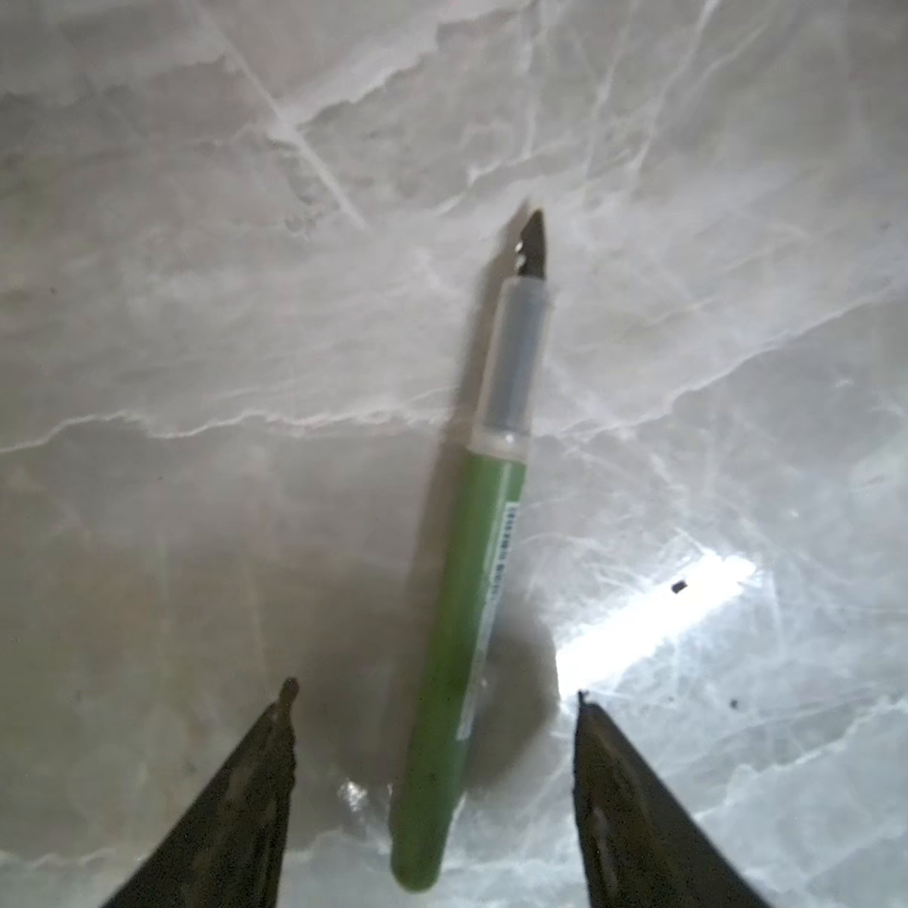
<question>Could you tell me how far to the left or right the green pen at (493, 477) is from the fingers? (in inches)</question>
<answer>0.5in to the right</answer>
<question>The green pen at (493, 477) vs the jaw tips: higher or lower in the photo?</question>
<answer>higher</answer>
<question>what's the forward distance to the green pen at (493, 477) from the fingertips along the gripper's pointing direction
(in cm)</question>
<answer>2.3cm</answer>
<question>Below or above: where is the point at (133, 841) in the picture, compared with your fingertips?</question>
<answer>below</answer>
